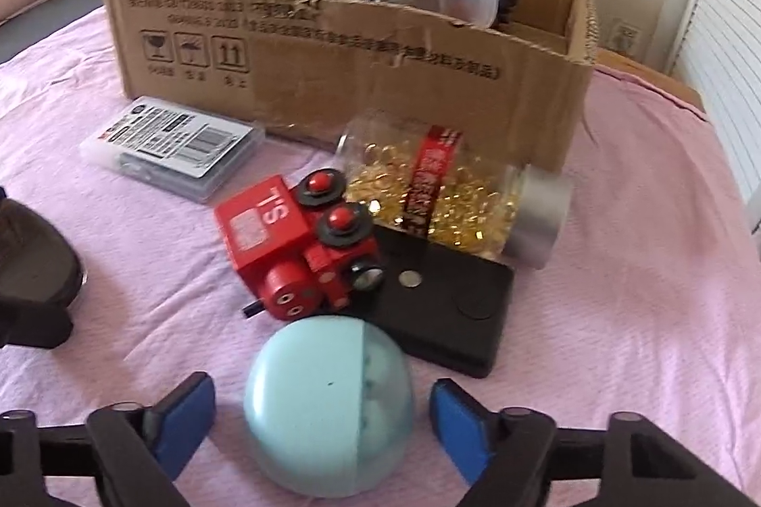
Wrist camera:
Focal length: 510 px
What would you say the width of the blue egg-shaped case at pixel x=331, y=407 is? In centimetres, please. About 4.5cm.
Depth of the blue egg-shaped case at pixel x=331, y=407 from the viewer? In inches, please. Close to 4.8in.
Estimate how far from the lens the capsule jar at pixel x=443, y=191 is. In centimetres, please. The depth is 18.4cm.
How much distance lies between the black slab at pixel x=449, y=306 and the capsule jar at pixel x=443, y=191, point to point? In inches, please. Just about 1.7in.
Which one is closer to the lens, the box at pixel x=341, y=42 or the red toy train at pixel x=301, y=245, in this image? The red toy train is closer to the camera.
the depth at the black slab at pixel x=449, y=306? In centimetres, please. Somewhere near 18.0cm.
